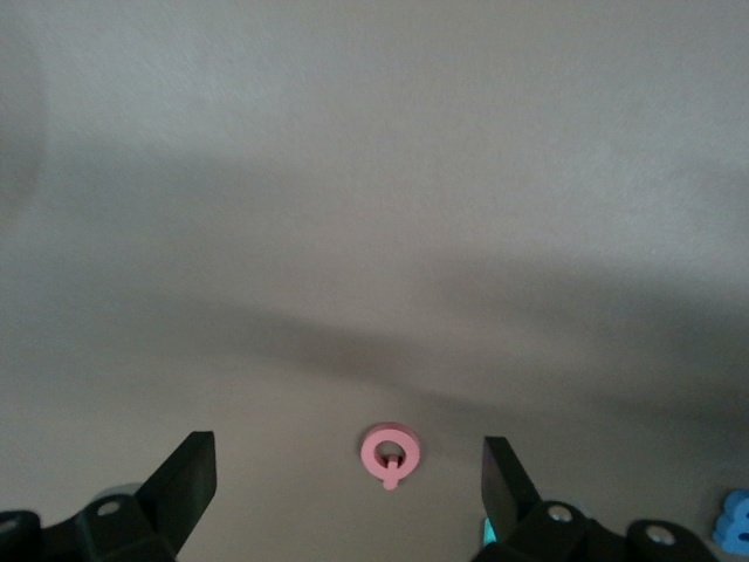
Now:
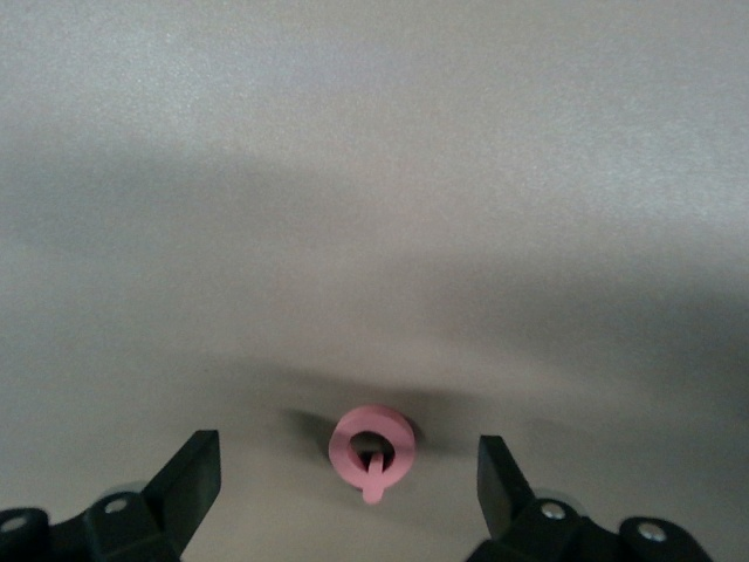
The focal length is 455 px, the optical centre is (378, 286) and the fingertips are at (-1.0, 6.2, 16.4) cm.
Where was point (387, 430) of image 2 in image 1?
[401, 439]
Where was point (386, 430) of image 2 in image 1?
[400, 439]
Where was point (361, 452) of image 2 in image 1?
[381, 454]
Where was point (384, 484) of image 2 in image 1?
[399, 475]
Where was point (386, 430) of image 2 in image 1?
[400, 439]
